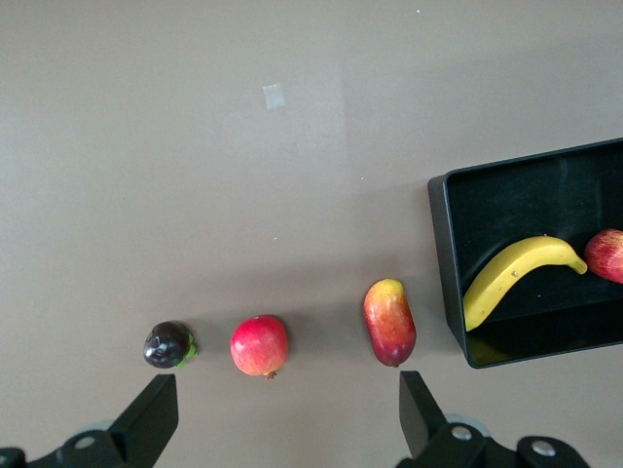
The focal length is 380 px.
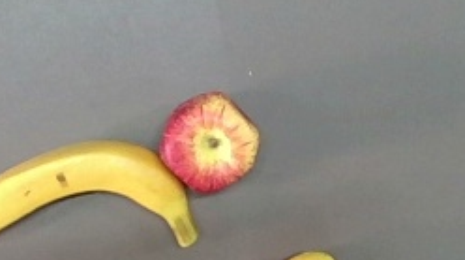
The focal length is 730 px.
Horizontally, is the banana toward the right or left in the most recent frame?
left

